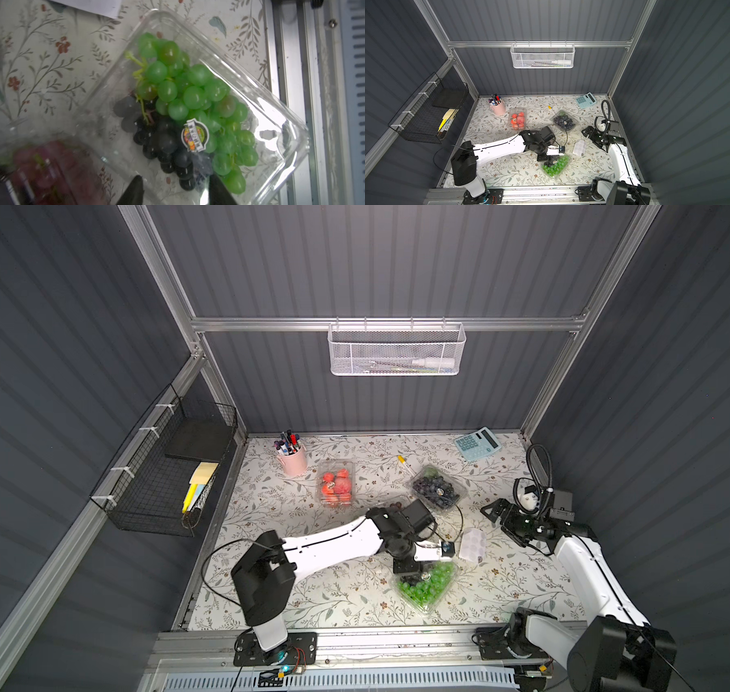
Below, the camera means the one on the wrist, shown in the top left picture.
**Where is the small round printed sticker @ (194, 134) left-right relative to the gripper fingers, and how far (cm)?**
right 1.6

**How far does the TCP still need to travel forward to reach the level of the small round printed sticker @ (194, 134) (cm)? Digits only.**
3.2

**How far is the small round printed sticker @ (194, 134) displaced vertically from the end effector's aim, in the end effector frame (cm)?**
up 0.8

